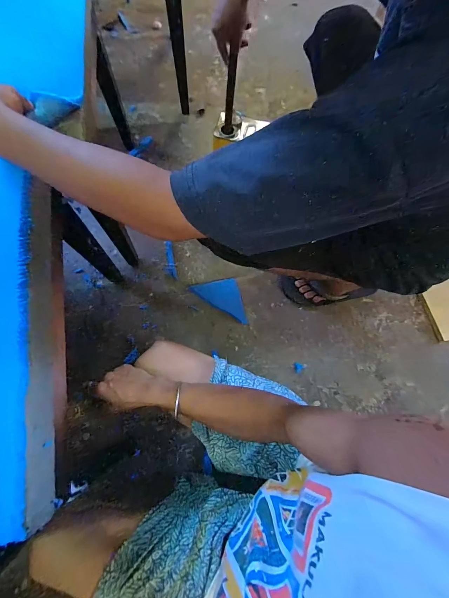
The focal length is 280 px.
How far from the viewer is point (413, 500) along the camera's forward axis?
0.192 meters

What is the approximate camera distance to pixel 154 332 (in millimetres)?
811

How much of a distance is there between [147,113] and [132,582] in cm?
136.1

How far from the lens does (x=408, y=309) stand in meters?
0.849

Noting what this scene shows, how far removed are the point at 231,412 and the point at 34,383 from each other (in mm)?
273

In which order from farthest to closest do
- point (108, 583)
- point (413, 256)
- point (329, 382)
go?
point (329, 382)
point (413, 256)
point (108, 583)

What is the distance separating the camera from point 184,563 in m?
0.440

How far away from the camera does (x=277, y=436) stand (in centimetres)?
41.4

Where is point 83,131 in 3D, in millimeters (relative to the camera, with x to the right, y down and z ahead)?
(-243, -288, 478)

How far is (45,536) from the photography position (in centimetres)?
48.9

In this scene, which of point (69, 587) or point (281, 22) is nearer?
point (69, 587)

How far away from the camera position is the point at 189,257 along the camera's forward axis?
0.891m

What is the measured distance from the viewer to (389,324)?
0.844 meters

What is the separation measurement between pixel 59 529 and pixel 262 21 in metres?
2.000

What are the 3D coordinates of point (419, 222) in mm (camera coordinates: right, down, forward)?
(348, -136, 495)

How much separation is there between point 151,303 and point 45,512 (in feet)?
1.873

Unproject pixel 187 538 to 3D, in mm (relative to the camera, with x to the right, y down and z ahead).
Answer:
(-61, 396, 460)

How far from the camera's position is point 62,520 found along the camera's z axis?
1.671 ft

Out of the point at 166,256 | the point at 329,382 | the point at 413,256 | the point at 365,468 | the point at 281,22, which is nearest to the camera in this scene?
the point at 365,468

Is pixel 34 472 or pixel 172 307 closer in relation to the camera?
pixel 34 472

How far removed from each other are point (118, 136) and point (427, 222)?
2.985 feet

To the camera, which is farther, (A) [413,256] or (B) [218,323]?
(B) [218,323]

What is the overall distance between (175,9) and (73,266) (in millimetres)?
797
